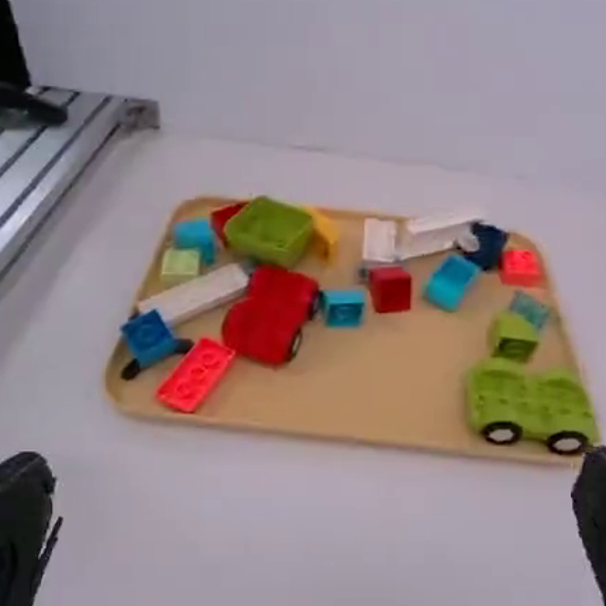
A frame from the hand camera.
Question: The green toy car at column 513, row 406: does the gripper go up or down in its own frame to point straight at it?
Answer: Down

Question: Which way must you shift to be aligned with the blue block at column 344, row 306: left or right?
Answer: Right

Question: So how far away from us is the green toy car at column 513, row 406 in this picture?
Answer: 40.7 cm

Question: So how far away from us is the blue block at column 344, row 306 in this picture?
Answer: 47.1 cm

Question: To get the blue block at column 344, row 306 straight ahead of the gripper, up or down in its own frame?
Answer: Down

